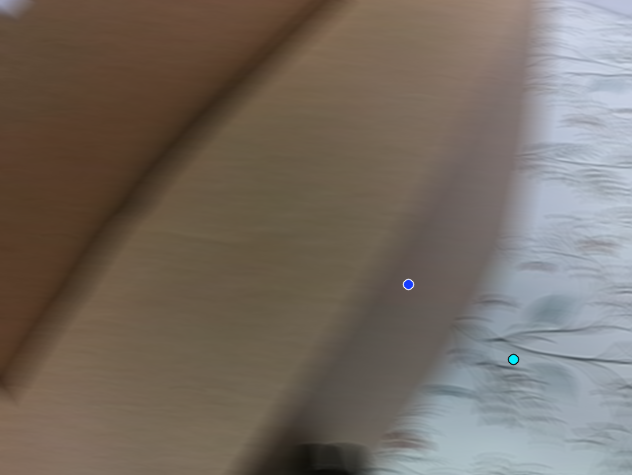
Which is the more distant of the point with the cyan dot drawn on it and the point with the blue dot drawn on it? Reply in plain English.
Looking at the point with the cyan dot drawn on it and the point with the blue dot drawn on it, the one further back is the point with the cyan dot drawn on it.

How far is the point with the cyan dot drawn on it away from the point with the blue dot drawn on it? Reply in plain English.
The segment joining the point with the cyan dot drawn on it and the point with the blue dot drawn on it has a length of 7.1 inches.

